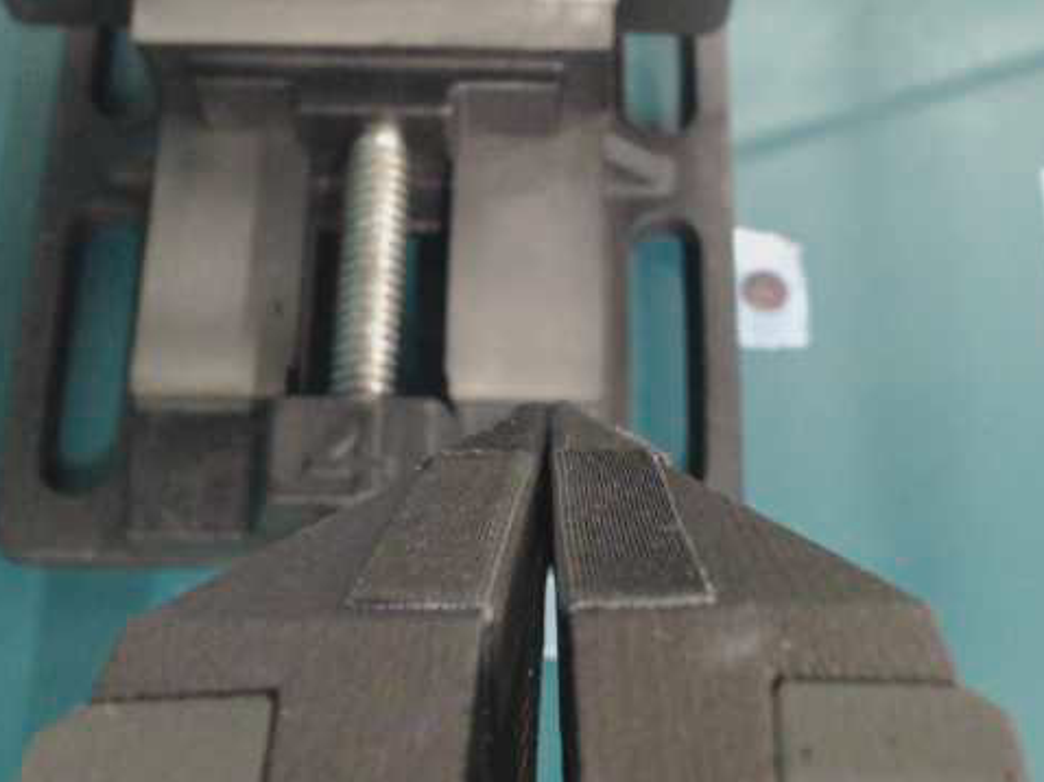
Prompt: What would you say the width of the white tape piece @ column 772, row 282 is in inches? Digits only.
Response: 0.7

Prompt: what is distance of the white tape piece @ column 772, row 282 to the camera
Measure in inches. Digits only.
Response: 12.9

